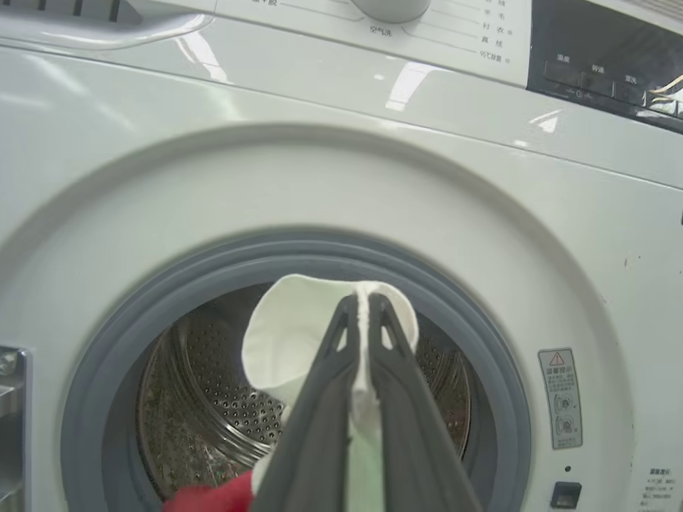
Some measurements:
Q: Does the spot at pixel 262,111 sit beyond the 0.12 m mark from the camera?
A: yes
Q: What's the distance between the spot at pixel 109,317 and the spot at pixel 299,174?
A: About 0.150 m, straight-line.
Q: Find the real distance, not the image one, between the spot at pixel 368,20 and the spot at pixel 181,75.
A: Just about 0.111 m.
Q: In this picture, how far from the camera is the spot at pixel 181,75?
A: Roughly 0.200 m.
Q: Could you work out the distance between the spot at pixel 262,111 and the spot at pixel 643,394?
A: The distance is about 0.317 m.
